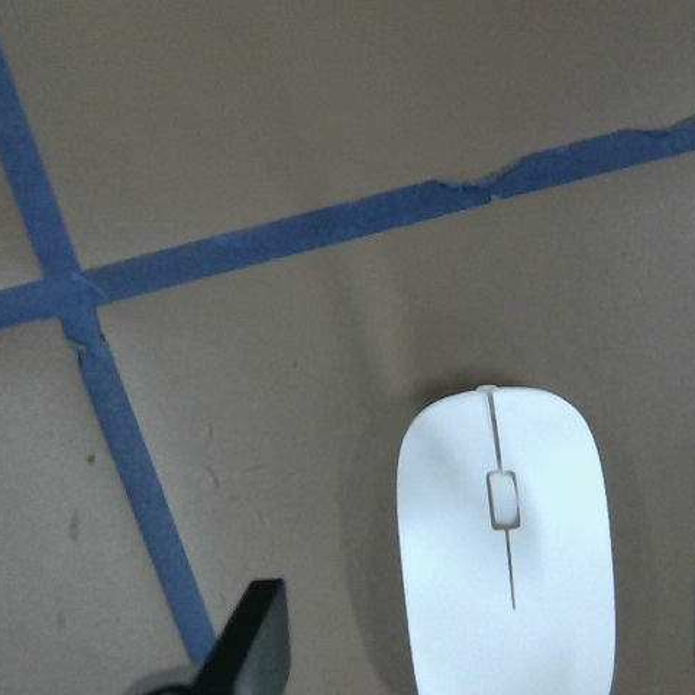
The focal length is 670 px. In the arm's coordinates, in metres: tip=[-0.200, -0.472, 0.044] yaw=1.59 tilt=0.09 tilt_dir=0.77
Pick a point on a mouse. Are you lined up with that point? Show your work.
Mouse: pixel (503, 563)
Going straight down, the gripper lands at: (476, 545)
Offset right in the image ~ 0.007 m
Offset up in the image ~ -0.006 m
Image right, in the arm's axes = (cos(yaw), sin(yaw)) = (cos(1.59), sin(1.59)) = (-0.019, 1.000)
Image up, in the arm's axes = (-sin(yaw), cos(yaw)) = (-1.000, -0.019)
Move = offset right * image right + offset up * image up = 0.007 * (-0.019, 1.000) + (-0.006) * (-1.000, -0.019) = (0.006, 0.007) m
Goal = tip + move = (-0.200, -0.472) + (0.006, 0.007) = (-0.194, -0.465) m
Distance to move = sqrt(0.006**2 + 0.007**2) = 0.009 m
Lined up (within 0.02 m)? 0.009 < 0.02, so yes
